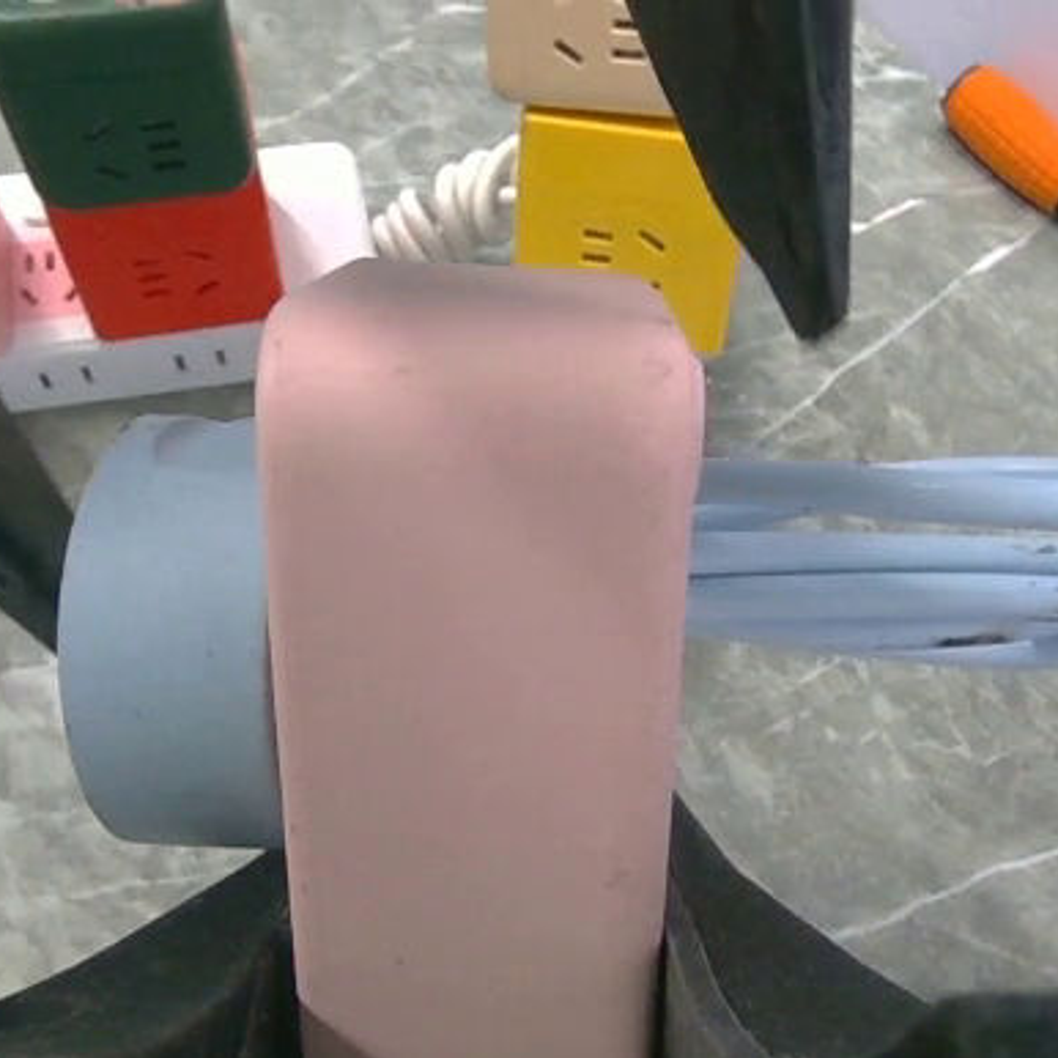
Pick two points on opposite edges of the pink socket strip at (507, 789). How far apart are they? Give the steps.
Actual size ~ 2.7 cm
Opposite edges: (283, 789), (672, 789)
Size in pixels = 672 - 283 = 389 px
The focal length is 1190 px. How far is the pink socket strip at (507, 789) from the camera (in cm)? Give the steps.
Depth = focal length * actual size / size in pixels = 1190 * 2.7 / 389 = 8.3 cm
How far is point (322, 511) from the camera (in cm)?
7.3
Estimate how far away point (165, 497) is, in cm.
8.7
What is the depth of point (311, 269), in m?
0.39
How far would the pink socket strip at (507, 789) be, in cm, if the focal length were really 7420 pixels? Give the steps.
Depth = focal length * actual size / size in pixels = 7420 * 2.7 / 389 = 51.5 cm
